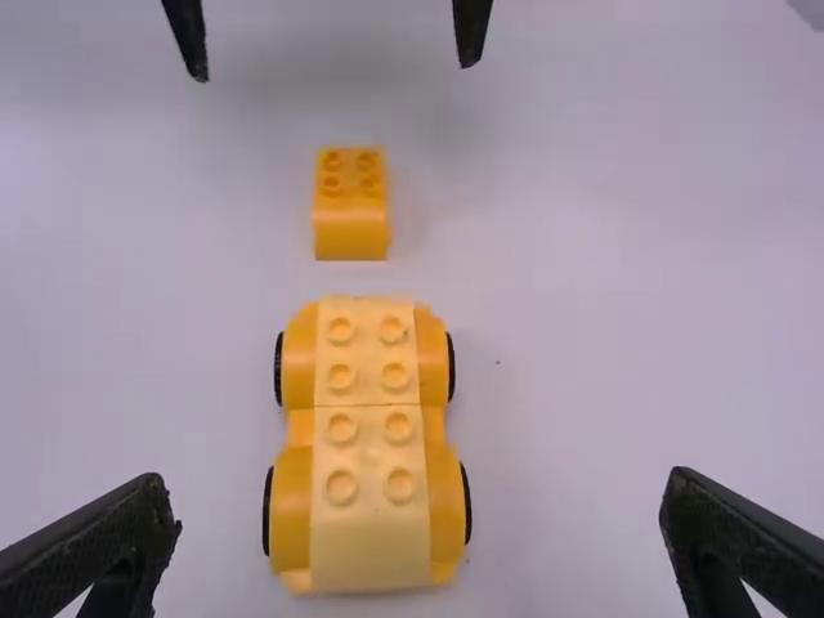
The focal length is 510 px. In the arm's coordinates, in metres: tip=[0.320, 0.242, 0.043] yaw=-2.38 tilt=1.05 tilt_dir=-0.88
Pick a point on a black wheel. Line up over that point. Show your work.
Black wheel: at (468, 501)
Going straight down, the gripper lands at: (398, 542)
Error right in the image ≈ 0.020 m
Error up in the image ≈ 0.013 m
Image right, in the arm's axes = (cos(yaw), sin(yaw)) = (cos(-2.38), sin(-2.38)) = (-0.724, -0.690)
Image up, in the arm's axes = (-sin(yaw), cos(yaw)) = (0.690, -0.724)
Move = error right · image right + error up · image up = 0.020 · (-0.724, -0.690) + 0.013 · (0.690, -0.724) = (-0.006, -0.023) m
Target = tip + move = (0.320, 0.242) + (-0.006, -0.023) = (0.314, 0.219) m
Distance to move = √((-0.006)² + (-0.023)²) = 0.024 m
Lined up before moving (within 0.02 m)? 0.024 ≥ 0.02, so no
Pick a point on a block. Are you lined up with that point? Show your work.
Block: at (350, 206)
Going straight down, the gripper lands at: (398, 542)
Error right in the image ≈ -0.022 m
Error up in the image ≈ 0.132 m
Image right, in the arm's axes = (cos(yaw), sin(yaw)) = (cos(-2.38), sin(-2.38)) = (-0.724, -0.690)
Image up, in the arm's axes = (-sin(yaw), cos(yaw)) = (0.690, -0.724)
Move = error right · image right + error up · image up = -0.022 · (-0.724, -0.690) + 0.132 · (0.690, -0.724) = (0.107, -0.080) m
Target = tip + move = (0.320, 0.242) + (0.107, -0.080) = (0.427, 0.162) m
Distance to move = √(0.107² + (-0.080)²) = 0.134 m
Lined up (within 0.02 m)? 0.134 ≥ 0.02, so no
